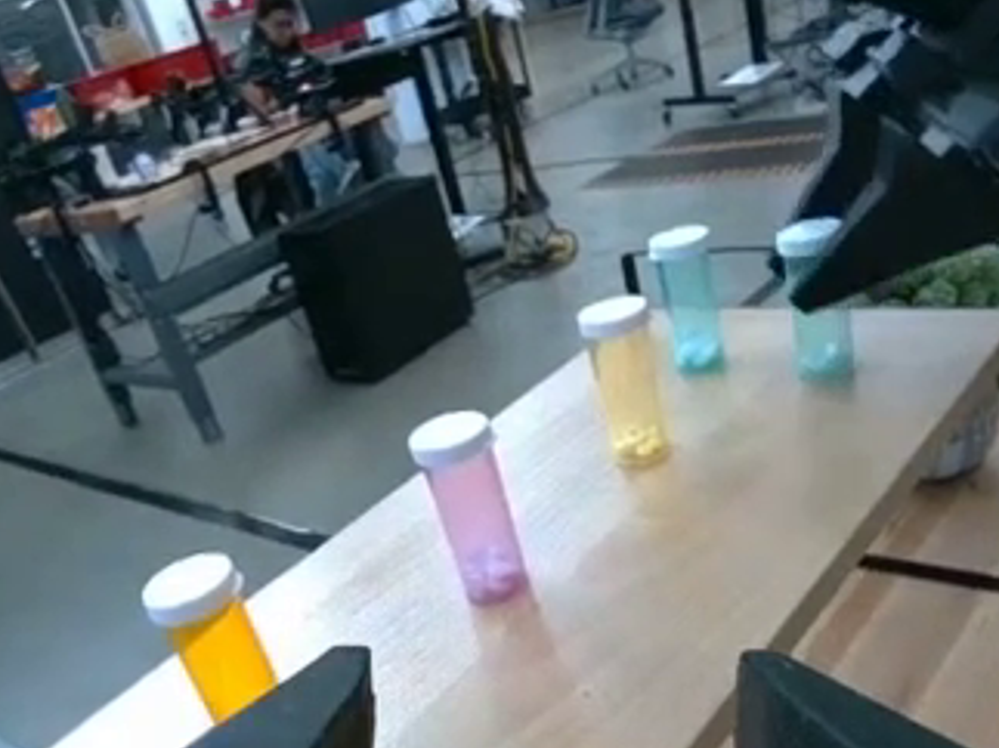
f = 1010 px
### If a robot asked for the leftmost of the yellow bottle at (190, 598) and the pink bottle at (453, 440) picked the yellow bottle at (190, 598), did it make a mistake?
no

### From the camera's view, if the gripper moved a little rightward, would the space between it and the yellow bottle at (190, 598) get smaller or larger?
larger

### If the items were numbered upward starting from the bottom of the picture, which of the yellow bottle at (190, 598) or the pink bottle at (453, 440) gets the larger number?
the pink bottle

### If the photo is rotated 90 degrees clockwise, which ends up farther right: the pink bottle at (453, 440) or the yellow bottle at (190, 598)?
the pink bottle

